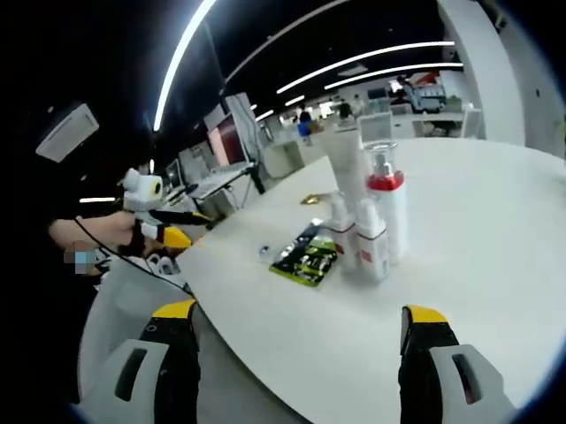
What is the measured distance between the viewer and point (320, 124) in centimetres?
285.4

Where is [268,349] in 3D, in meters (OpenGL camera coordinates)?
(-0.031, -0.162, -0.189)

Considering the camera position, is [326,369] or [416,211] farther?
[416,211]

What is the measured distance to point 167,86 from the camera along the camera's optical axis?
6.394ft

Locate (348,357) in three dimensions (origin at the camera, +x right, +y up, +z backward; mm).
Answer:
(58, -146, -151)

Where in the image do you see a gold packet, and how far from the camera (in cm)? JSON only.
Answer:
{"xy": [309, 200], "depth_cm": 53.6}

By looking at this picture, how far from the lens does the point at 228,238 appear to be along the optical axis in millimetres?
516

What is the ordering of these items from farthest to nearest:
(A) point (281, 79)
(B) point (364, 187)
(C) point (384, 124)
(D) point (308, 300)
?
(A) point (281, 79), (C) point (384, 124), (D) point (308, 300), (B) point (364, 187)

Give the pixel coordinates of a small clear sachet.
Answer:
(263, 252)

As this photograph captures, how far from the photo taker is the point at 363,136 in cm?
164.6

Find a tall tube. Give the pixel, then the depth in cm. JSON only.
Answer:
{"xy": [349, 172], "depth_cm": 21.6}

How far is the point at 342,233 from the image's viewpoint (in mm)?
217

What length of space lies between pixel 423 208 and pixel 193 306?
402 millimetres

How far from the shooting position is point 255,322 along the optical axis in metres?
0.234

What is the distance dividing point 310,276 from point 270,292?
0.070 meters

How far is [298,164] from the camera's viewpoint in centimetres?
377.4

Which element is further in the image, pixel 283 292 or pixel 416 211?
pixel 416 211

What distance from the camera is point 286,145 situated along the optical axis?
3611mm

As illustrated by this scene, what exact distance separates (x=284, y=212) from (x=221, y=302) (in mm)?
314

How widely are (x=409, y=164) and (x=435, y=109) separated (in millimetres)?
2945

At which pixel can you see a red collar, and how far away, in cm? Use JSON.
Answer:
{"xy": [386, 182], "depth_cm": 18.4}
